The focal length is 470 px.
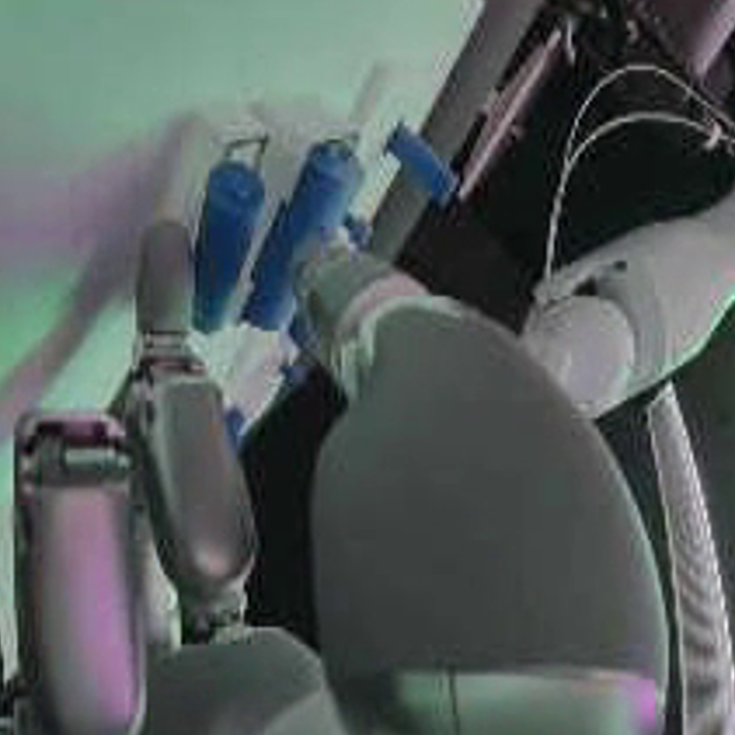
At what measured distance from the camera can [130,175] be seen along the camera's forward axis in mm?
98

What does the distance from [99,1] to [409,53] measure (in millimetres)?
186

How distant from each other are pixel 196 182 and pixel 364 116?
115 millimetres

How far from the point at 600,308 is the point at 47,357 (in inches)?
15.75

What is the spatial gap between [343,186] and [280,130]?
2.8 cm

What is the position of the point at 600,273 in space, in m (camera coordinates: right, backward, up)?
(0.218, -0.413, 0.067)

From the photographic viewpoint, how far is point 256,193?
113 mm

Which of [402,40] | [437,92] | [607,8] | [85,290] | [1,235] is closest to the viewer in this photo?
[1,235]

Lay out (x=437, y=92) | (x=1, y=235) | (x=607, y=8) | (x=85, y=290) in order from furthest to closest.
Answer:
(x=607, y=8) > (x=437, y=92) > (x=85, y=290) > (x=1, y=235)

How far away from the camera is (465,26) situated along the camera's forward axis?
11.25 inches

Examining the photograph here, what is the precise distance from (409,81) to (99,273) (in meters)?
0.195

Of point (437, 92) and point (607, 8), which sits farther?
point (607, 8)

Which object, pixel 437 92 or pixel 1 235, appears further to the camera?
pixel 437 92

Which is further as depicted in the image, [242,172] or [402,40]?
[402,40]

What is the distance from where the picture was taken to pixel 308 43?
13.4 cm

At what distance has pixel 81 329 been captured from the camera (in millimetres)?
114

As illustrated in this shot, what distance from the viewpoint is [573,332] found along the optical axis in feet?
1.229

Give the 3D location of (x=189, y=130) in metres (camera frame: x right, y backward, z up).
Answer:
(-0.044, -0.109, 0.050)

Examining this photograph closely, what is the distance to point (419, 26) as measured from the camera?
0.209 m

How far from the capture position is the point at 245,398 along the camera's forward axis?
36.6 centimetres

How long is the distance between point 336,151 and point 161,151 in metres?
0.061

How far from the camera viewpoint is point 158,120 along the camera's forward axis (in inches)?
3.77

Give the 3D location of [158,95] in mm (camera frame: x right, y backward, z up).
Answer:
(-45, -91, 50)
